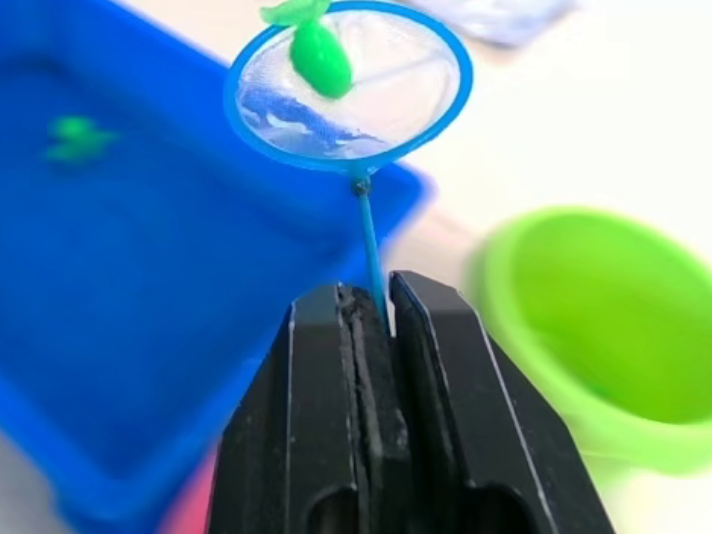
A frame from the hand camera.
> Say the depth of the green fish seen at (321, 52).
Roughly 0.176 metres from the viewpoint.
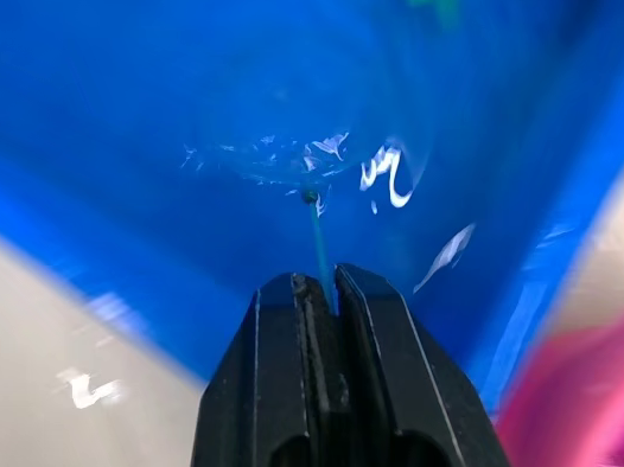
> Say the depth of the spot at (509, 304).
Roughly 0.097 metres from the viewpoint.
